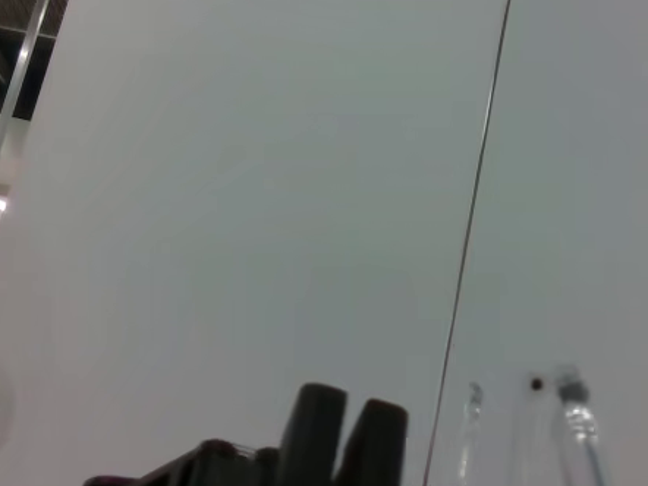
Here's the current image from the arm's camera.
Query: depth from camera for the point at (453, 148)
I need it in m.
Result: Approx. 0.86 meters.
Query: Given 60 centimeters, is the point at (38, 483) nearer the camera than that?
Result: No.
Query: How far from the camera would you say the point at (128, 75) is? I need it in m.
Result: Approx. 0.86 meters.
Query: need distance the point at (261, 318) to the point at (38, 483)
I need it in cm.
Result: Approx. 23 centimeters.
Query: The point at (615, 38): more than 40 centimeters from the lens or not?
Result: Yes.
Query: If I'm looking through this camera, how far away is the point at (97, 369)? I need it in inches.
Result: Approx. 31 inches.
